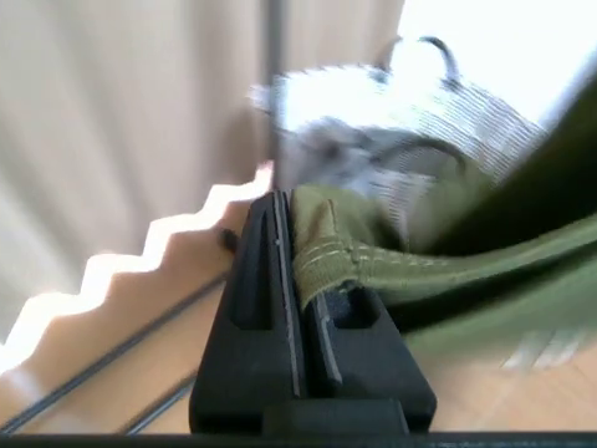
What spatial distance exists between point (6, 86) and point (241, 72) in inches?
18.08

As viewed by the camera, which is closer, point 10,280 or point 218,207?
point 10,280

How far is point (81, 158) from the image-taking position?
717 millimetres

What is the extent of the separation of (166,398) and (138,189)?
0.448 m

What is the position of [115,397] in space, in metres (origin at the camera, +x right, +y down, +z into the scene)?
(-0.375, 0.354, 0.788)

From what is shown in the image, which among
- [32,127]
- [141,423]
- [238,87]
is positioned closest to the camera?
[32,127]

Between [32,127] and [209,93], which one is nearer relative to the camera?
[32,127]

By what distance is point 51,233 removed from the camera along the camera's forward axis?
0.768 metres

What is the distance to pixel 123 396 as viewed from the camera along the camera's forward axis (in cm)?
79.1

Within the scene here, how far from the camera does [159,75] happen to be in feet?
2.429

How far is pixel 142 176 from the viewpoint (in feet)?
2.812

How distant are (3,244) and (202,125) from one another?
46.5 centimetres

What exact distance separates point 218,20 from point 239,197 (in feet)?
1.569

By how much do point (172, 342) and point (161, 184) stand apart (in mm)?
358

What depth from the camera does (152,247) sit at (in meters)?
0.999

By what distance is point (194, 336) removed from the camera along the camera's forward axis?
882 millimetres

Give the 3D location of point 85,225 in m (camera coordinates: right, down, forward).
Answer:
(-0.458, 0.003, 0.823)

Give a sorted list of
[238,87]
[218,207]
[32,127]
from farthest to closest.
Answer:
[218,207], [238,87], [32,127]

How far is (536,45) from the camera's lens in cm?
108.2

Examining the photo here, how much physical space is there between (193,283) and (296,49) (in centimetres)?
61.9

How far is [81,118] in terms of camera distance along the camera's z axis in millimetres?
673

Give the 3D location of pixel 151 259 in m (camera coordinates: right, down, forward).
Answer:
(-0.376, 0.089, 0.993)

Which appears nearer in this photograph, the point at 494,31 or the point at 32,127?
the point at 32,127
